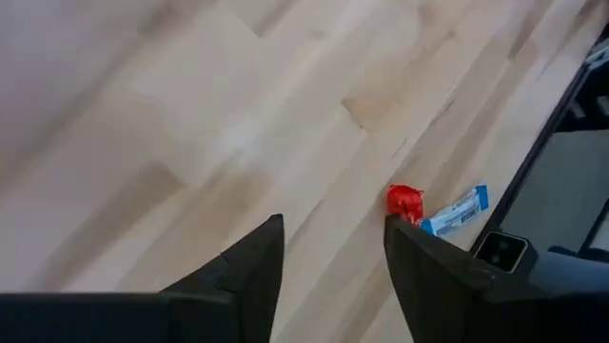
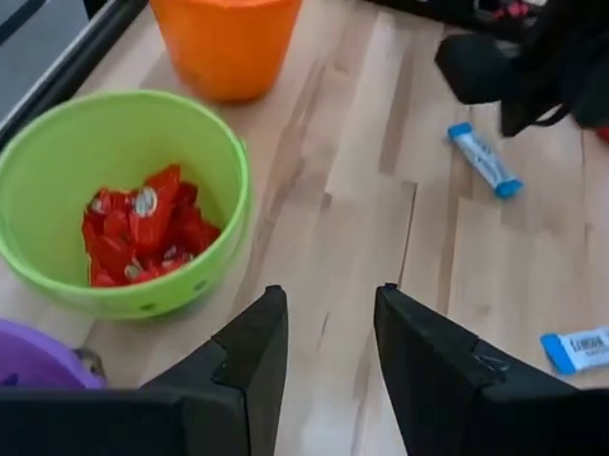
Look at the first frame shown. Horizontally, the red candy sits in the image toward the right.
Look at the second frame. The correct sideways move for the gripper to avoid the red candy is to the right.
